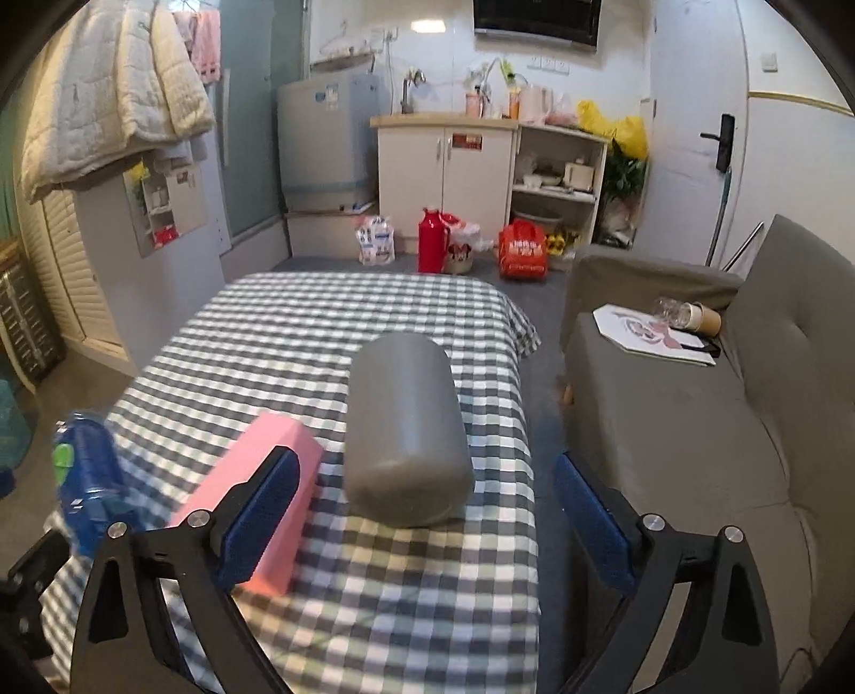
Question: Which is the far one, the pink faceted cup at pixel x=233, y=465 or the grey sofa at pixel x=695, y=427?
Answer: the grey sofa

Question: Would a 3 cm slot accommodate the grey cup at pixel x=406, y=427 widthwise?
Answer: no

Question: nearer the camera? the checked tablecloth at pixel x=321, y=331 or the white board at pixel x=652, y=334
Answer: the checked tablecloth

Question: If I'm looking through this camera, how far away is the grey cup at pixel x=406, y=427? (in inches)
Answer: around 6.2 in

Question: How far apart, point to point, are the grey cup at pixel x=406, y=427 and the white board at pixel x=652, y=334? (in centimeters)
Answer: around 78.3 cm

